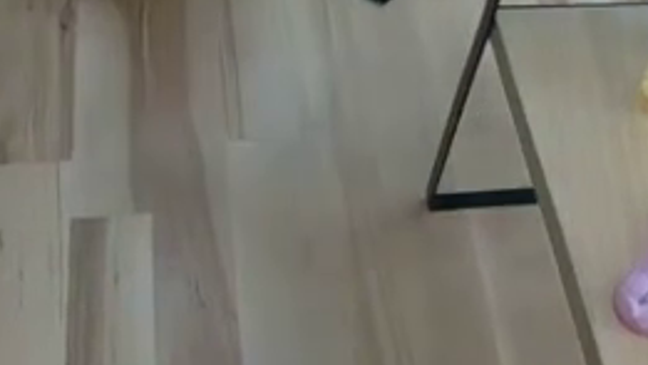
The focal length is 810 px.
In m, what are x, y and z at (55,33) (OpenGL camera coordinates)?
(-0.168, 0.092, -0.526)

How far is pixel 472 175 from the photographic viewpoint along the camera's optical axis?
0.483 metres

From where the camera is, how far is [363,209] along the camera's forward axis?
0.462 metres

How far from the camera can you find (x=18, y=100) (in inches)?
19.38

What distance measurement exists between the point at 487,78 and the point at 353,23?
96 millimetres

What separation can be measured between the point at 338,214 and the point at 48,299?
16.3cm

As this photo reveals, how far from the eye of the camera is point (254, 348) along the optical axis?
1.340ft

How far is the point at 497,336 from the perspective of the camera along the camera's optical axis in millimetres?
421

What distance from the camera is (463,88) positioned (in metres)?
0.389

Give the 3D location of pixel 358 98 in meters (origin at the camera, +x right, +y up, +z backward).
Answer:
(0.023, 0.051, -0.512)

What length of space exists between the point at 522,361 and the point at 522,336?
0.014m

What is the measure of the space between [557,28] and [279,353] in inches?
8.06

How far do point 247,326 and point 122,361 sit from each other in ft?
0.213

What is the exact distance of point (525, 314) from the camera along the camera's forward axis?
0.430 meters

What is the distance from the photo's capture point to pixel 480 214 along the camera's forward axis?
1.531 ft

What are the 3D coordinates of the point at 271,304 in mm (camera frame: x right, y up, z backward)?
(-27, -65, -424)

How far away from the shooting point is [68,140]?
478mm
